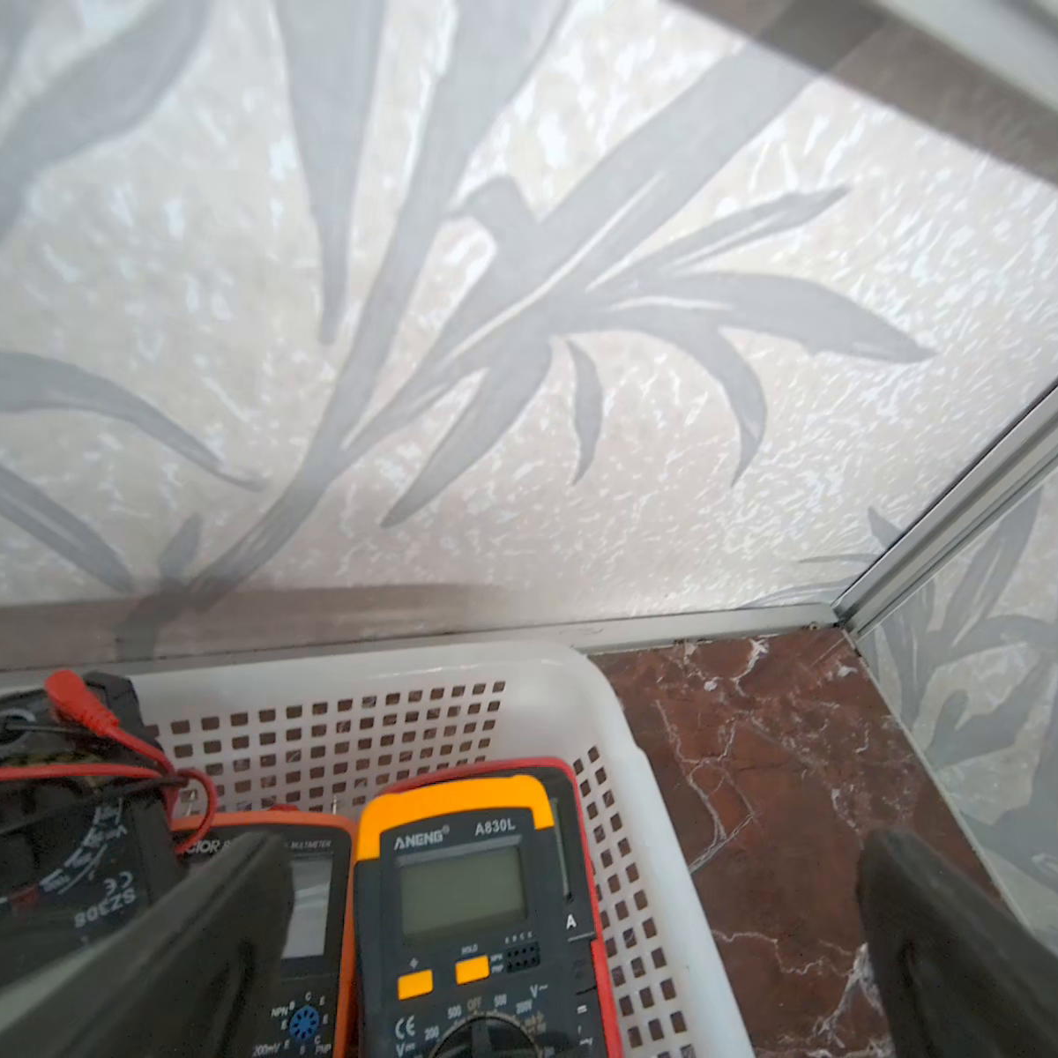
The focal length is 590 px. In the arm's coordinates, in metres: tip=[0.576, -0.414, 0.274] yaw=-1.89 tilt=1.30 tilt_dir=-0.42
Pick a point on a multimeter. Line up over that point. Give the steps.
Multimeter: at (480, 942)
Going straight down, the gripper lands at: (431, 1011)
Gap right in the image ≈ 0.012 m
Gap up in the image ≈ 0.017 m
Image right, in the arm's axes = (cos(yaw), sin(yaw)) = (cos(-1.89), sin(-1.89)) = (-0.314, -0.949)
Image up, in the arm's axes = (-sin(yaw), cos(yaw)) = (0.949, -0.314)
Move = gap right * image right + gap up * image up = 0.012 * (-0.314, -0.949) + 0.017 * (0.949, -0.314) = (0.012, -0.017) m
Goal = tip + move = (0.576, -0.414) + (0.012, -0.017) = (0.588, -0.431) m
Length of the move = sqrt(0.012^2 + (-0.017)^2) = 0.021 m
Lined up already (within 0.02 m)? 0.021 >= 0.02, so no
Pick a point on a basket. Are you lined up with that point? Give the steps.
Basket: at (303, 733)
Going straight down, the gripper lands at: (431, 1011)
Gap right in the image ≈ -0.065 m
Gap up in the image ≈ 0.100 m
Image right, in the arm's axes = (cos(yaw), sin(yaw)) = (cos(-1.89), sin(-1.89)) = (-0.314, -0.949)
Image up, in the arm's axes = (-sin(yaw), cos(yaw)) = (0.949, -0.314)
Move = gap right * image right + gap up * image up = -0.065 * (-0.314, -0.949) + 0.100 * (0.949, -0.314) = (0.115, 0.030) m
Goal = tip + move = (0.576, -0.414) + (0.115, 0.030) = (0.691, -0.384) m
Length of the move = sqrt(0.115^2 + 0.030^2) = 0.119 m
Lined up (within 0.02 m)? 0.119 >= 0.02, so no
